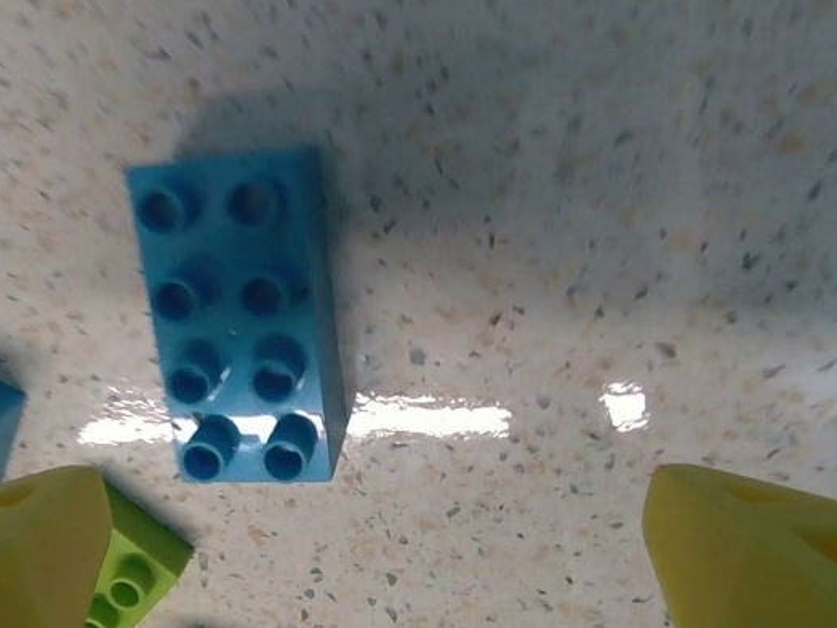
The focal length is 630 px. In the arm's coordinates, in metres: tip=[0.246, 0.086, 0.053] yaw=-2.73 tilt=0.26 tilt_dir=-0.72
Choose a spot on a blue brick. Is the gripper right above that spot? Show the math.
Blue brick: pixel (229, 226)
Where the gripper would land: (396, 381)
Offset right in the image: about -0.028 m
Offset up in the image: about 0.036 m
Image right, in the arm's axes = (cos(yaw), sin(yaw)) = (cos(-2.73), sin(-2.73)) = (-0.916, -0.400)
Image up, in the arm's axes = (-sin(yaw), cos(yaw)) = (0.400, -0.916)
Move = offset right * image right + offset up * image up = -0.028 * (-0.916, -0.400) + 0.036 * (0.400, -0.916) = (0.040, -0.022) m
Goal = tip + move = (0.246, 0.086) + (0.040, -0.022) = (0.286, 0.064) m
Distance to move = sqrt(0.040^2 + (-0.022)^2) = 0.046 m
Lined up (within 0.02 m)? 0.046 >= 0.02, so no
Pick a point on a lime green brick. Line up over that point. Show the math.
Lime green brick: pixel (144, 563)
Where the gripper would land: (396, 381)
Offset right in the image: about -0.059 m
Offset up in the image: about -0.045 m
Image right, in the arm's axes = (cos(yaw), sin(yaw)) = (cos(-2.73), sin(-2.73)) = (-0.916, -0.400)
Image up, in the arm's axes = (-sin(yaw), cos(yaw)) = (0.400, -0.916)
Move = offset right * image right + offset up * image up = -0.059 * (-0.916, -0.400) + (-0.045) * (0.400, -0.916) = (0.036, 0.065) m
Goal = tip + move = (0.246, 0.086) + (0.036, 0.065) = (0.282, 0.151) m
Distance to move = sqrt(0.036^2 + 0.065^2) = 0.074 m
Lined up before moving (within 0.02 m)? 0.074 >= 0.02, so no
